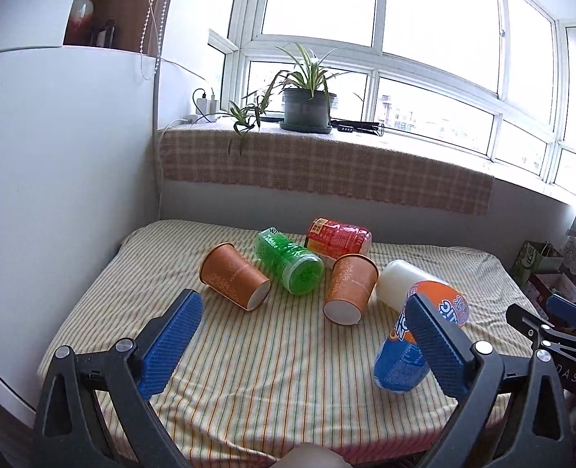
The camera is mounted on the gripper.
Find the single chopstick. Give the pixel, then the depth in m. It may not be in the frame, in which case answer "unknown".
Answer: unknown
Guess how far the red jar located at <337, 237> is from the lens. Use a full sentence. It may not be in the frame, in which case answer "unknown".
Answer: In this image, the depth of the red jar located at <337, 237> is roughly 0.383 m.
what depth is the green bottle at
Use a full sentence. It may not be in the frame, in which case answer "unknown".
Answer: The estimated depth of the green bottle from the camera is 0.337 m.
Estimate depth: point <281, 423>. Use a full sentence.
Answer: Measured from the camera, point <281, 423> is 0.191 m away.
How far is point <402, 278> from where the picture was taken? Use a full sentence.
Answer: Seen from the camera, point <402, 278> lies at a depth of 0.314 m.
